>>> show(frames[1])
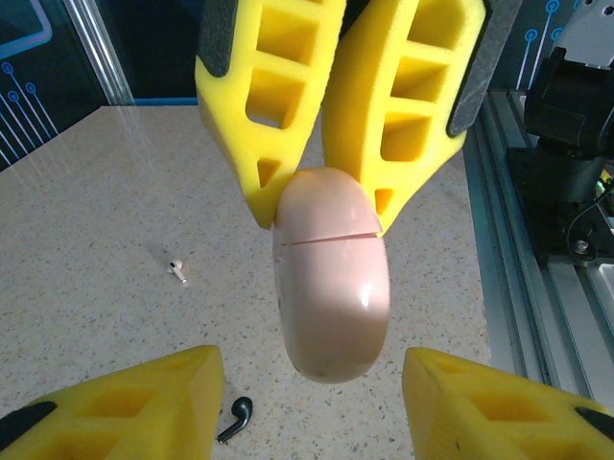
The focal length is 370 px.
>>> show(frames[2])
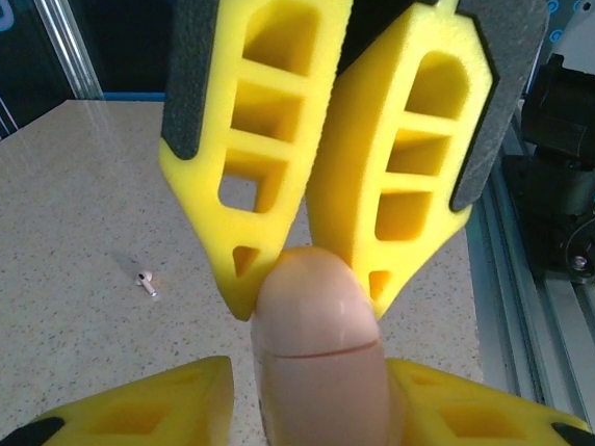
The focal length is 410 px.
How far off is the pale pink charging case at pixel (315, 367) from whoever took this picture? Approx. 6.6cm
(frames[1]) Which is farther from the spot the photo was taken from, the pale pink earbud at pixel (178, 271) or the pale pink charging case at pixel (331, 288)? The pale pink earbud
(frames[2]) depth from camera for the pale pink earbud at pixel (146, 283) Approx. 36.9cm
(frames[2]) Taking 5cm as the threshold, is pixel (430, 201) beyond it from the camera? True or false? True
